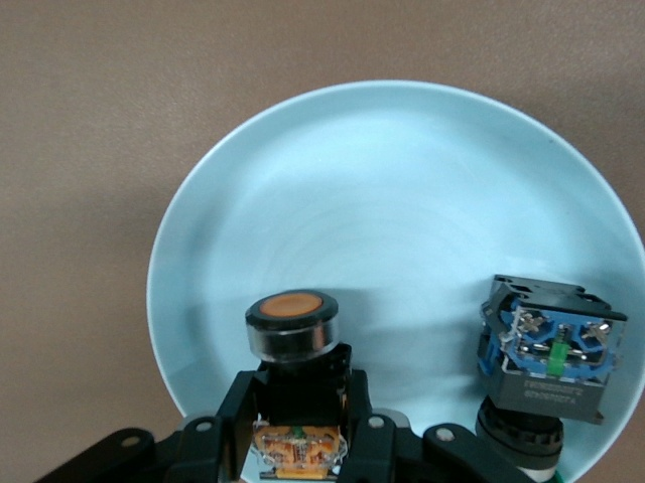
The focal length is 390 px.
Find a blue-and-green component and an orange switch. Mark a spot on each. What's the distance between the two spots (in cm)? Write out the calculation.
Blue-and-green component: pixel (548, 348), depth ≈ 12.5 cm
Orange switch: pixel (293, 320), depth ≈ 13.8 cm
Offset in the image plane ≈ 8.3 cm
Depth offset = 13.8 − 12.5 = 1.3 cm
Total distance = √(offset in the image plane² + depth offset²) = √(8.3² + 1.3²) = 8.4 cm
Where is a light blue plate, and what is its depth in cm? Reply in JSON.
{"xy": [403, 200], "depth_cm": 14.4}
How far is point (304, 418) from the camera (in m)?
0.142
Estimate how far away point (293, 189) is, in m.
0.149
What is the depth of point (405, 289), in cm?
15.3
